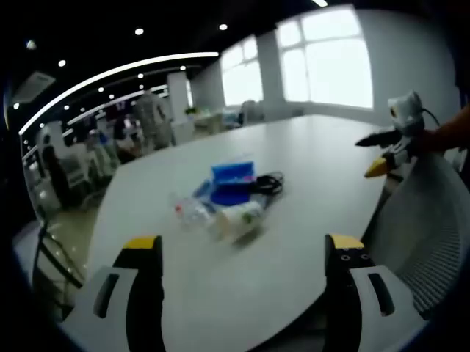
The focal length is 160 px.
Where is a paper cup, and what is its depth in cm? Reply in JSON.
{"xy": [237, 220], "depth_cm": 27.0}
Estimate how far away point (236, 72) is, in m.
3.627
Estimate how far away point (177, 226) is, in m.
0.345
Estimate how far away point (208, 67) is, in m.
4.486
